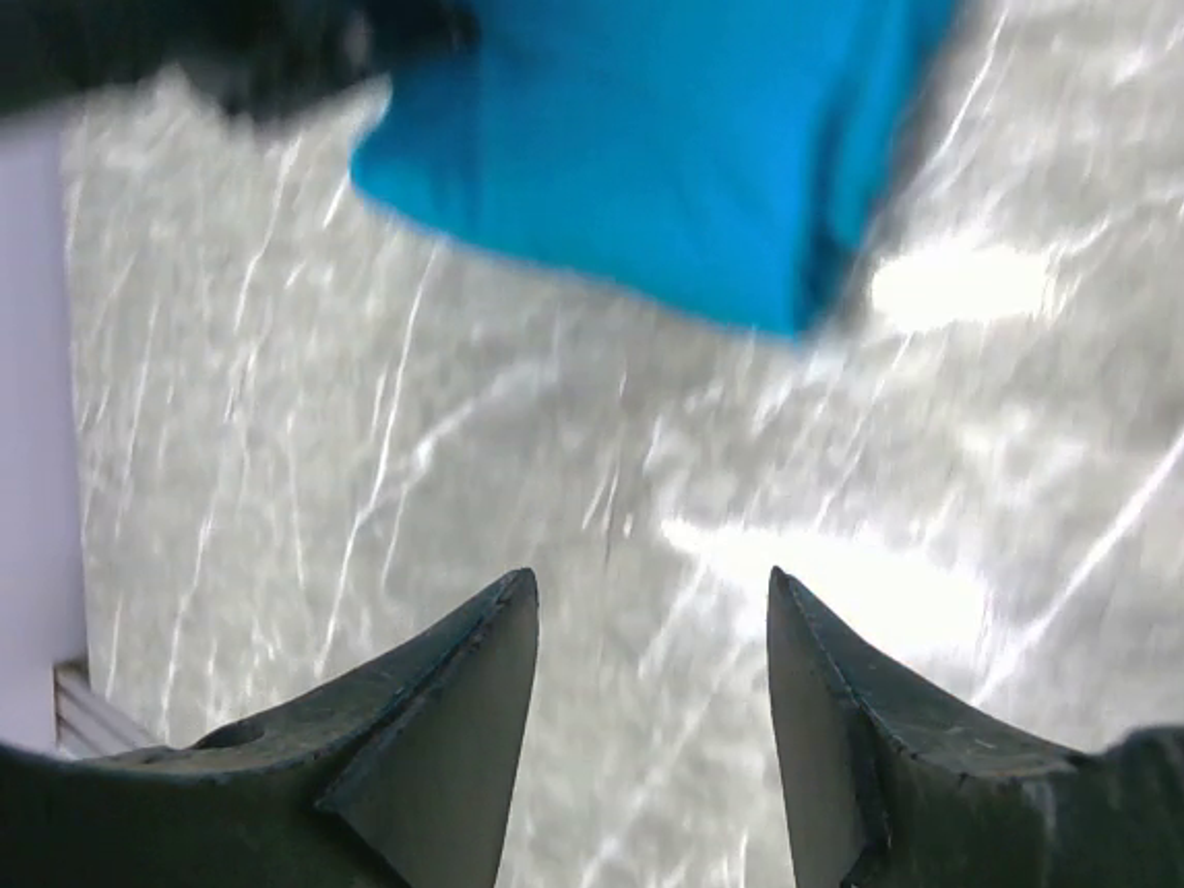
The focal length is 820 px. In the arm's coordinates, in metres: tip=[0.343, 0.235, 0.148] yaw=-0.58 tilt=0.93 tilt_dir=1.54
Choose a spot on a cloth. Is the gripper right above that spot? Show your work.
Cloth: pixel (687, 153)
Where the gripper would land: (905, 509)
Offset right in the picture ≈ -0.069 m
Offset up in the picture ≈ 0.115 m
Picture right, in the arm's axes = (cos(yaw), sin(yaw)) = (cos(-0.58), sin(-0.58)) = (0.836, -0.548)
Picture up, in the arm's axes = (-sin(yaw), cos(yaw)) = (0.548, 0.836)
Move = offset right × picture right + offset up × picture up = -0.069 × (0.836, -0.548) + 0.115 × (0.548, 0.836) = (0.005, 0.134) m
Goal = tip + move = (0.343, 0.235) + (0.005, 0.134) = (0.348, 0.369) m
Length of the move = √(0.005² + 0.134²) = 0.134 m
Lined up (within 0.02 m)? 0.134 ≥ 0.02, so no
